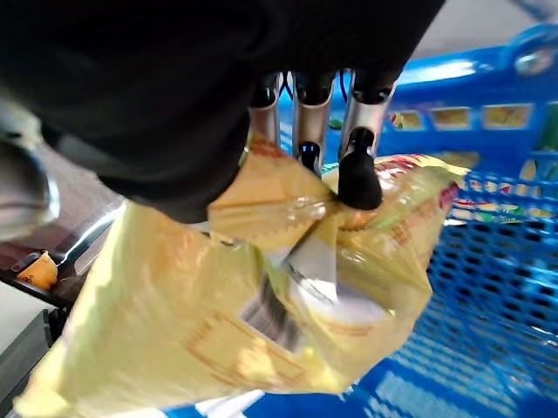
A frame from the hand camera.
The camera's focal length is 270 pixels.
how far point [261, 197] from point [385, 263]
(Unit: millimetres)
55 millimetres
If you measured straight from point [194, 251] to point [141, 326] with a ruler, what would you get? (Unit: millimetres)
40 millimetres
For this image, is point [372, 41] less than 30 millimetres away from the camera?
no
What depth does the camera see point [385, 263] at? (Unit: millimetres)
102 millimetres
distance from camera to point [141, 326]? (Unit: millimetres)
109 millimetres
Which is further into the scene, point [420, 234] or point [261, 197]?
point [420, 234]
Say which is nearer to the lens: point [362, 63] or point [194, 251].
point [362, 63]
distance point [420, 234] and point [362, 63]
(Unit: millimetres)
79 millimetres
